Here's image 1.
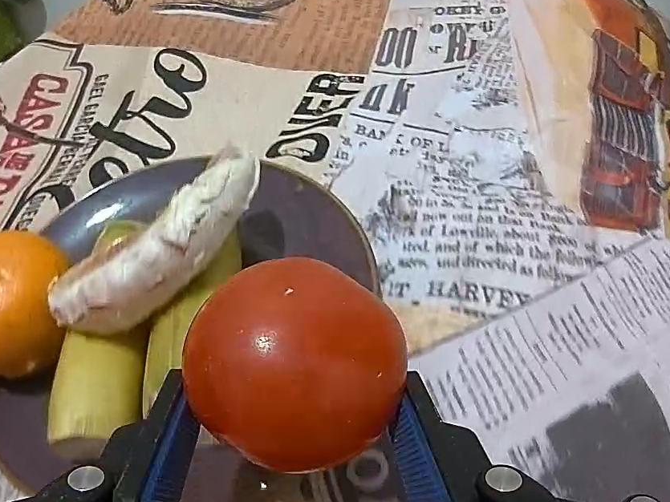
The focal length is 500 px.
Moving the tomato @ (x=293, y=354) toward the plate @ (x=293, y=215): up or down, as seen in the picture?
up
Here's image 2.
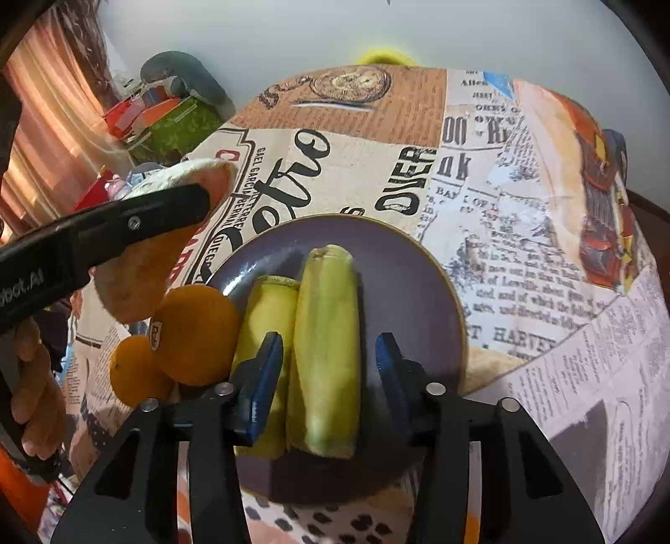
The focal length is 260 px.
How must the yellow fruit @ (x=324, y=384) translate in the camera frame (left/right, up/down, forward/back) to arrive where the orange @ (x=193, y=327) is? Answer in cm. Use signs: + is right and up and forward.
-7.4, 2.0, 2.1
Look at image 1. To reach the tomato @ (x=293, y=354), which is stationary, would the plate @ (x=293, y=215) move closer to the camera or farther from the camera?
closer
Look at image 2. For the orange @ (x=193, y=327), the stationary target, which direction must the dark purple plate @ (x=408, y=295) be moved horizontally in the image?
left
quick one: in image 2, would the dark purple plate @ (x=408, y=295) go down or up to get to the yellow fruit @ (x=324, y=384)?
down
